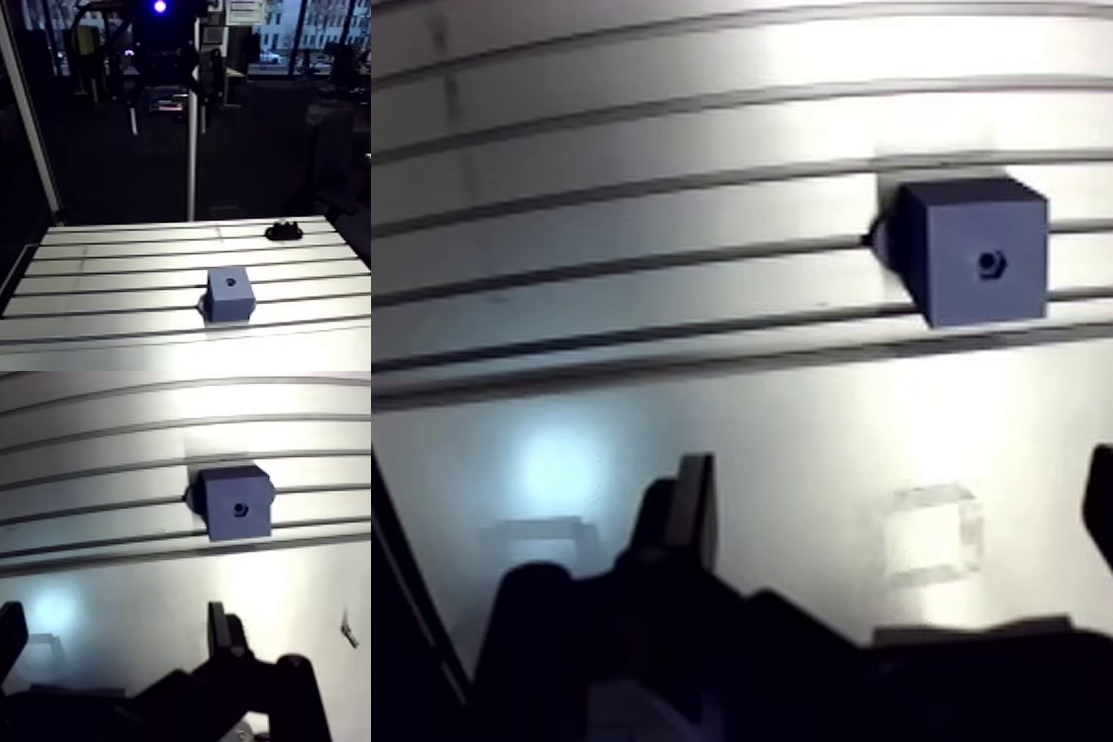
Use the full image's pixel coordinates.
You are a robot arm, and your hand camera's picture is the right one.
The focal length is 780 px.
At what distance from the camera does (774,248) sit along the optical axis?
502mm

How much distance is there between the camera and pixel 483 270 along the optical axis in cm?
49.8

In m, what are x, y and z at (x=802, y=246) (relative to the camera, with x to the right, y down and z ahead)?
(0.039, -0.082, 0.502)

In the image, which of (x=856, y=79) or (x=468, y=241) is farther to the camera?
(x=468, y=241)

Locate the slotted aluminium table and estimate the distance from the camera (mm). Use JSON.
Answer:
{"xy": [627, 214], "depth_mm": 485}

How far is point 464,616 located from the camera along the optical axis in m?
0.61

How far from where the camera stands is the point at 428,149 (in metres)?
0.47

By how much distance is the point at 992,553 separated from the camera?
589mm

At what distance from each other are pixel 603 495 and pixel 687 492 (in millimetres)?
429

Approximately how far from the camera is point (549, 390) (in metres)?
0.53

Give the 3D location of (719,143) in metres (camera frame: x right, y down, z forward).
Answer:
(-0.014, -0.141, 0.466)

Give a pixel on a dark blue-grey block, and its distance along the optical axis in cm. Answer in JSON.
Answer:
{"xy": [977, 252], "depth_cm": 42.4}

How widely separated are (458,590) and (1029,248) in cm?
51.0

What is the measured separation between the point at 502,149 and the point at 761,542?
1.115ft

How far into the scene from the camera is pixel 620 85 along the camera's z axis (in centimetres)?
45.0

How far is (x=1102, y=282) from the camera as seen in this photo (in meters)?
0.50

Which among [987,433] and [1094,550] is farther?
[1094,550]

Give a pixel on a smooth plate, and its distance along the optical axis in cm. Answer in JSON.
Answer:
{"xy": [785, 456], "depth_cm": 54.8}

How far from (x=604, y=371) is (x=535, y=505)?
12.3cm

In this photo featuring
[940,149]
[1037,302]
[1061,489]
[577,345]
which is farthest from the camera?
[1061,489]
